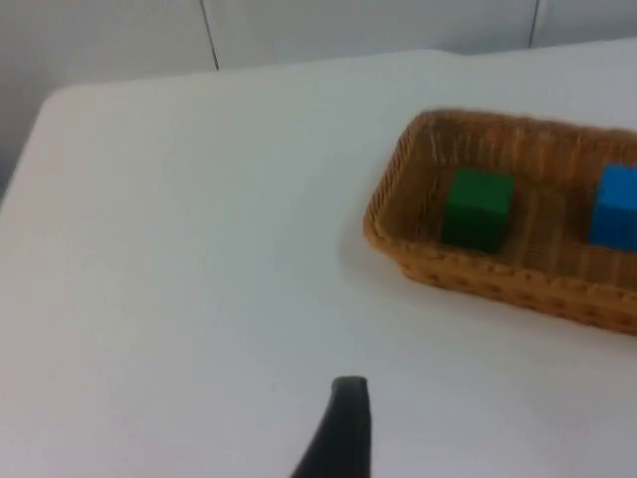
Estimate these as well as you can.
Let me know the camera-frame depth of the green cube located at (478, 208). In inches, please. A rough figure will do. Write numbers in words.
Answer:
nineteen inches
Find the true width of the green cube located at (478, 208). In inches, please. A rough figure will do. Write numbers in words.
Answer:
two inches
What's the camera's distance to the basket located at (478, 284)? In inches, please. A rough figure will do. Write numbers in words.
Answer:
nineteen inches
